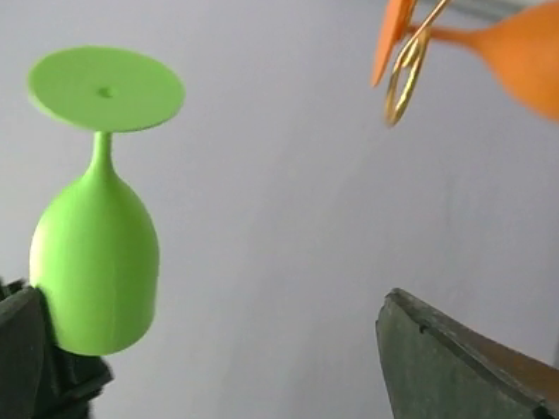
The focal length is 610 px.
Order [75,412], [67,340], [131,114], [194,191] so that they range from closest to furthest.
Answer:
[131,114] → [67,340] → [75,412] → [194,191]

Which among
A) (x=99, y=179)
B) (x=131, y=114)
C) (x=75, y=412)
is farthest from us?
(x=75, y=412)

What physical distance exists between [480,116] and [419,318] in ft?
2.757

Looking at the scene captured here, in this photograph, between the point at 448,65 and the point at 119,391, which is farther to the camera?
the point at 448,65

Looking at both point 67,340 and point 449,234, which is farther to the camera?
point 449,234

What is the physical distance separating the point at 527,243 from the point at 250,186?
1.279ft

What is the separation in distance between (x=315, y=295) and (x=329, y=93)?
291mm

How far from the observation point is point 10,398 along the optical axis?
0.383ft

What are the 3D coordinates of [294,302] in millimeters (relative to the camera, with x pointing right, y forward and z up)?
(18, 838, -128)

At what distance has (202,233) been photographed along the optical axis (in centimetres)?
84.7

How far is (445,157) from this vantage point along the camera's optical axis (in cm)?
89.4

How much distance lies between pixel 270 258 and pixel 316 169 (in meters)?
0.143

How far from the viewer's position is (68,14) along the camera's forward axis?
89.4cm

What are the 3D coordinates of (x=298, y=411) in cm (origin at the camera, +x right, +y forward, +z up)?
(2.4, 81.0, -26.9)

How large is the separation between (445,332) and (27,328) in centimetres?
8.7

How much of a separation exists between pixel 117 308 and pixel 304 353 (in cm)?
52.0

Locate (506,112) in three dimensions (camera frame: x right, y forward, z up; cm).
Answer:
(32.0, 91.4, 13.8)

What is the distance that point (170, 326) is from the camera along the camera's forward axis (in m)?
0.818

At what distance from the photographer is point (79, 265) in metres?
0.326

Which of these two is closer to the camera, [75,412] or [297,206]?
[75,412]

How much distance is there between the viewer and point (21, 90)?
86.7 centimetres

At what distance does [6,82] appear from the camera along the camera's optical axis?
2.845ft

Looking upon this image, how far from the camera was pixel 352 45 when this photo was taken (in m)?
0.916
